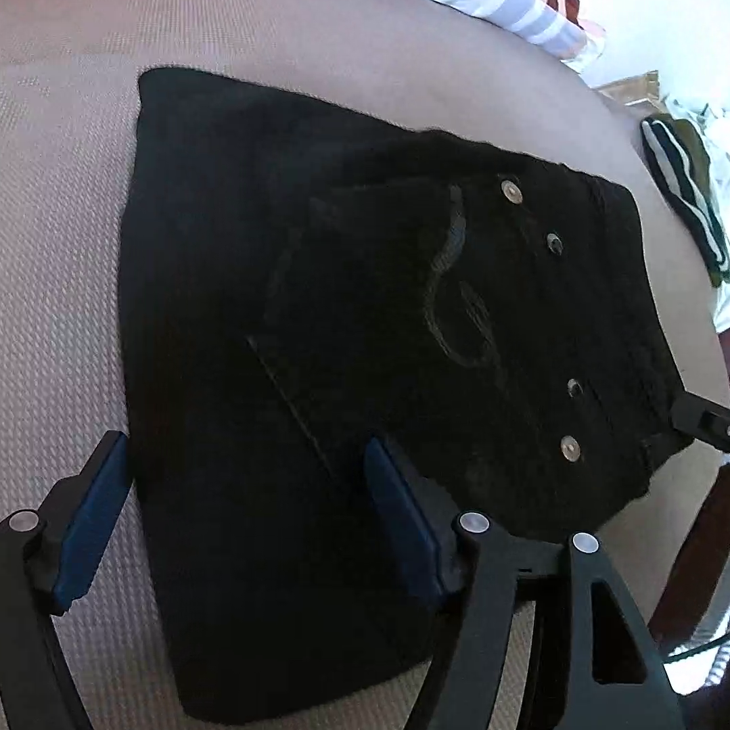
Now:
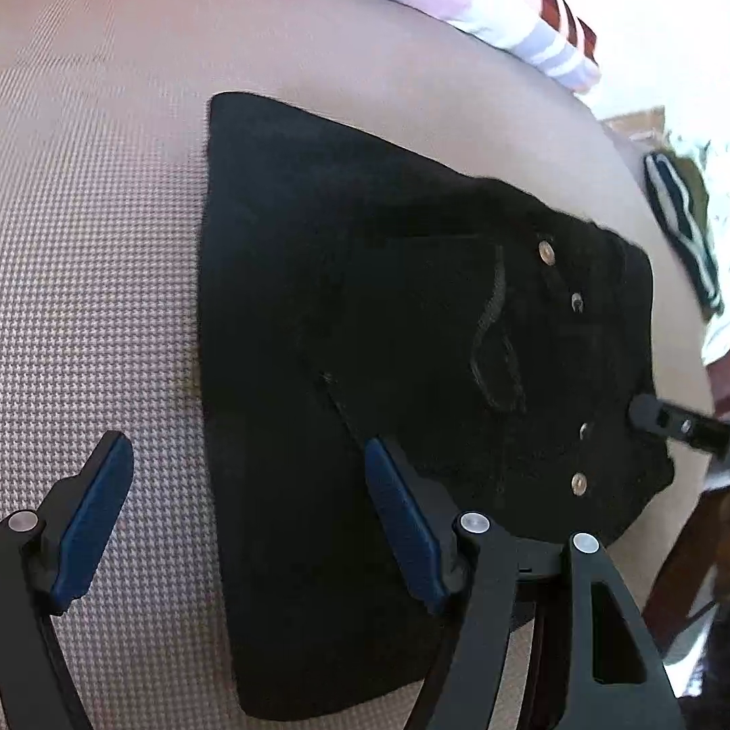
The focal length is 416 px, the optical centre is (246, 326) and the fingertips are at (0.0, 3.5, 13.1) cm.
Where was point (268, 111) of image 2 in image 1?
[197, 84]
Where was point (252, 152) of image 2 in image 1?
[180, 125]
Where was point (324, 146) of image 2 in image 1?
[258, 112]
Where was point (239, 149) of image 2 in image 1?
[167, 123]
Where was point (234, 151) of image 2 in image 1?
[162, 126]
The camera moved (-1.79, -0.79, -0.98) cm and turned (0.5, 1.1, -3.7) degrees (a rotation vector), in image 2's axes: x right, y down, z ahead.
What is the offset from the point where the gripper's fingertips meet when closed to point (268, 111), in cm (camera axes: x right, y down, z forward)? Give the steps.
Same point in image 1: (197, 84)
Lens distortion: too large to triangulate
Estimated depth: about 14.8 cm
Right of the camera: about 0.8 cm
Down from the camera: about -8.4 cm
From the fingertips = (right, down, depth) - fingertips = (0.8, -8.4, 14.8) - (0.0, 3.5, 13.1) = (0.8, -11.9, 1.7) cm
Between the fingers? no
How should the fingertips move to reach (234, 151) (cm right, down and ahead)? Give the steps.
Same point in image 1: (162, 126)
Lens distortion: too large to triangulate
Estimated depth: about 14.1 cm
Right of the camera: about -0.4 cm
Down from the camera: about -6.3 cm
From the fingertips = (right, down, depth) - fingertips = (-0.4, -6.3, 14.1) - (0.0, 3.5, 13.1) = (-0.4, -9.8, 1.0) cm
Between the fingers? no
